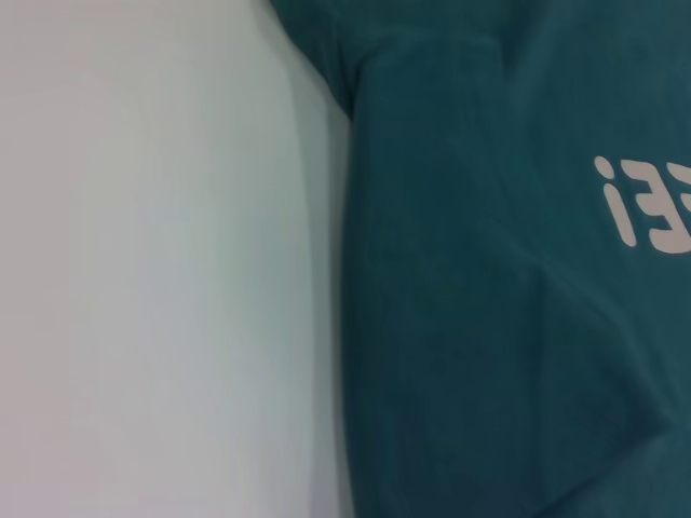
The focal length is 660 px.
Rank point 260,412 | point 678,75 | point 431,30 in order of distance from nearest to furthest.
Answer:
point 260,412, point 431,30, point 678,75

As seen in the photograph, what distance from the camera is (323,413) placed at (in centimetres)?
19.9

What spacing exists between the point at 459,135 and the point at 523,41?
4.03 inches

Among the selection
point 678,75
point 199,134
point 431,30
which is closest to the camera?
point 199,134

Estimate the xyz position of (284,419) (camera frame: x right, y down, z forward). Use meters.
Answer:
(-0.016, 0.046, 0.192)

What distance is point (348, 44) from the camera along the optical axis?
245 millimetres

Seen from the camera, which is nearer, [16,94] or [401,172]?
[16,94]

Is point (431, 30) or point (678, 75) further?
point (678, 75)

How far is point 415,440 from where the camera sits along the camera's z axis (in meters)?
0.198

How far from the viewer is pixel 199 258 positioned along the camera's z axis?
20.2cm

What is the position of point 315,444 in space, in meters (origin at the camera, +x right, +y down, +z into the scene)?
(-0.007, 0.053, 0.194)

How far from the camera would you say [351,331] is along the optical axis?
0.686ft

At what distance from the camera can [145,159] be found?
8.22 inches

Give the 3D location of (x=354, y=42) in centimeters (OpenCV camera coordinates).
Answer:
(0.6, -8.2, 24.6)

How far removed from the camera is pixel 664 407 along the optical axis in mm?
237

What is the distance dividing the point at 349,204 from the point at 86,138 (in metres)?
0.086

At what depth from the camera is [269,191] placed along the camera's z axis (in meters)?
0.226

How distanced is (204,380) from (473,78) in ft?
0.538

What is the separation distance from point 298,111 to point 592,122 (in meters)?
0.168

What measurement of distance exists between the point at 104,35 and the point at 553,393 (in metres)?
0.194

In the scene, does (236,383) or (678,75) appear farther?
(678,75)

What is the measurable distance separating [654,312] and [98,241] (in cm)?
23.2

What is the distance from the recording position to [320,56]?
25.0 centimetres
